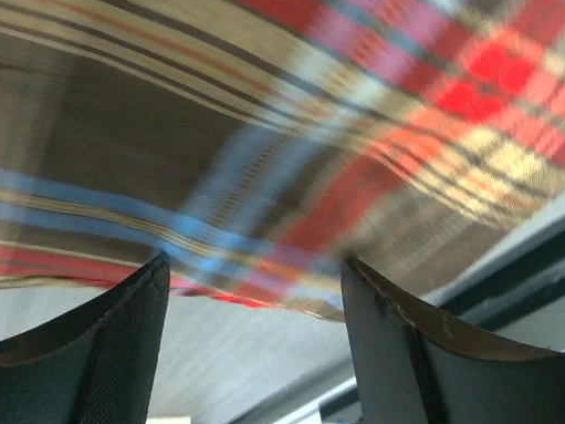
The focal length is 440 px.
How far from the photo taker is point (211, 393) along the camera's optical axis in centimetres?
27.1

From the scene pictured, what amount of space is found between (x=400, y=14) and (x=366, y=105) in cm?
2.4

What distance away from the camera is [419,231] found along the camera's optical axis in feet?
0.524

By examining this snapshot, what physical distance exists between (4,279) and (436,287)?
0.174m

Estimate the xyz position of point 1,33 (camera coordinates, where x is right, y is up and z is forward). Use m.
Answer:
(-0.056, 0.036, 0.084)

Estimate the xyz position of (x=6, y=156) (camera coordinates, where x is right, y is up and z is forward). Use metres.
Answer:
(-0.070, 0.014, 0.107)

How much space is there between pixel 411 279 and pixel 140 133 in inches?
5.12

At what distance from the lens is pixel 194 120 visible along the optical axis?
0.107 metres

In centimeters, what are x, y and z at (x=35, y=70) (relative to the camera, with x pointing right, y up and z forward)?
(-5.3, 3.0, 9.1)

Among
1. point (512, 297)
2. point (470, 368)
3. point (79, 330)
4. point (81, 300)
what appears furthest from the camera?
point (512, 297)

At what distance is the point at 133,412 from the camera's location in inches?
4.03

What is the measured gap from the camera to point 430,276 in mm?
188

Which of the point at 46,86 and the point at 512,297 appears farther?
the point at 512,297

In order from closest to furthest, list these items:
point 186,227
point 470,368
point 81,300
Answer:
point 470,368 → point 186,227 → point 81,300

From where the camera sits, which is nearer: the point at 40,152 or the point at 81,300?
the point at 40,152

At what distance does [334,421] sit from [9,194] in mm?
295

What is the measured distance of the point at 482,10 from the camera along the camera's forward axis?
9.5 centimetres

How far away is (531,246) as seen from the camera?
18.1 centimetres

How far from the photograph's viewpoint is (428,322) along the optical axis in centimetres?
9.0

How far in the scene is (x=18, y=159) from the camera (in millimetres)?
109

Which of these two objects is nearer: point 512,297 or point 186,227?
point 186,227

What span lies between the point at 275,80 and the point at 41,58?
0.051 meters

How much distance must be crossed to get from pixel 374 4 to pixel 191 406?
0.272 metres
